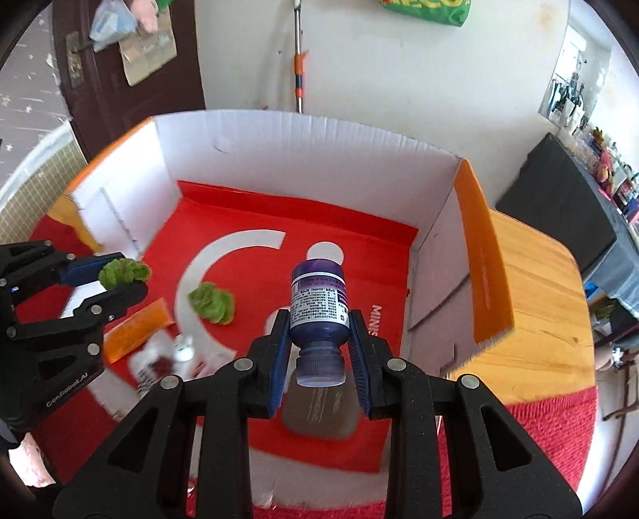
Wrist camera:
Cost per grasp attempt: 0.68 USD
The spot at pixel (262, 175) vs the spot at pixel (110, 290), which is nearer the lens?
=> The nearer one is the spot at pixel (110, 290).
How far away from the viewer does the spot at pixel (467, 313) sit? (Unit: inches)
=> Around 4.3 inches.
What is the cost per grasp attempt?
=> 0.68 USD
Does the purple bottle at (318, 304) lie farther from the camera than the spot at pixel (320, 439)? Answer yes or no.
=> no
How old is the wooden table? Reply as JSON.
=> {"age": null, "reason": "can't tell from the photo"}
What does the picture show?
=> A black robot gripper holds a small purple bottle with a white label over an open box with a red interior containing several items, set on a wooden table in a room.
